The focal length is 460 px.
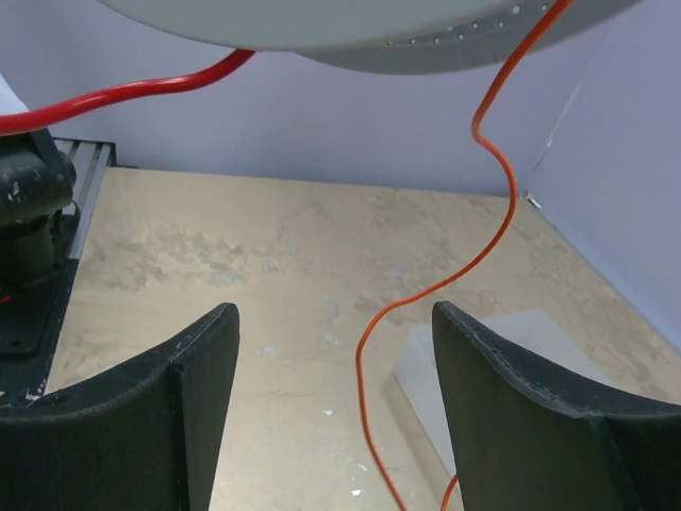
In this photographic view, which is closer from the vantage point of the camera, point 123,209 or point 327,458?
point 327,458

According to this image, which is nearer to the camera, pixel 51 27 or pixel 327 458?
pixel 327 458

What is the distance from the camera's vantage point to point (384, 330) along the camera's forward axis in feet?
1.635

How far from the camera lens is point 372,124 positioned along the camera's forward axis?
0.752 meters

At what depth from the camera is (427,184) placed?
0.851 metres

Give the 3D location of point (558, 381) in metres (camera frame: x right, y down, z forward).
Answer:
(0.039, 0.023, 0.082)

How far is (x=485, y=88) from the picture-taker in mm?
760

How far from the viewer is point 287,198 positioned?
2.199ft

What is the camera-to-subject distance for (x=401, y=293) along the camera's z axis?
0.555 m

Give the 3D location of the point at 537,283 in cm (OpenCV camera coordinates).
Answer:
(27.4, 3.9, 64.0)

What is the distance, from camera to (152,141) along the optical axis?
0.686 m

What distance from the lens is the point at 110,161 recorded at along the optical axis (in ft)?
2.170

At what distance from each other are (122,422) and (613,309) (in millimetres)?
697

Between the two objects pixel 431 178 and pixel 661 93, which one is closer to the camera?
pixel 661 93

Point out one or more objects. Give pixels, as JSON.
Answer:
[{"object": "loose orange cable", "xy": [513, 193]}]

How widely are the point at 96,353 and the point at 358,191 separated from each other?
0.459 m

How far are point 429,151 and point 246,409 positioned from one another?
1.883 ft

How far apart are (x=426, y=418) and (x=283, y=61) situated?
51.6cm
